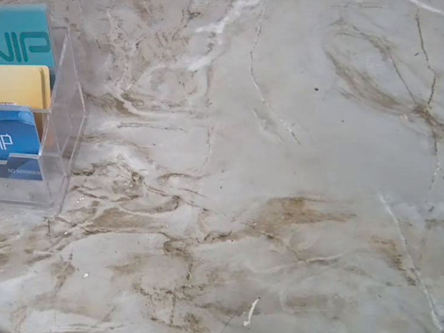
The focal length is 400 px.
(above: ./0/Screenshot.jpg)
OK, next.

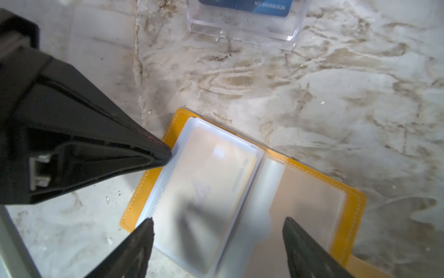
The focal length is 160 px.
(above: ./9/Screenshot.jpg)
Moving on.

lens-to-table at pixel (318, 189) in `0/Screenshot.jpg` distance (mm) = 298
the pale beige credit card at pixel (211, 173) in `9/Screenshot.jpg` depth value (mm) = 118
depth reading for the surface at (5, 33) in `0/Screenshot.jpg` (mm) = 290
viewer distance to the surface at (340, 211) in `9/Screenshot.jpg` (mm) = 109
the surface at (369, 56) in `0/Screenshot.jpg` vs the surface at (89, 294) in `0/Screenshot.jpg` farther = surface at (369, 56) in `0/Screenshot.jpg`
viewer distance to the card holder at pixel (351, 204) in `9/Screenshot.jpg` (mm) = 109
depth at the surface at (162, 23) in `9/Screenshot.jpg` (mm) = 164
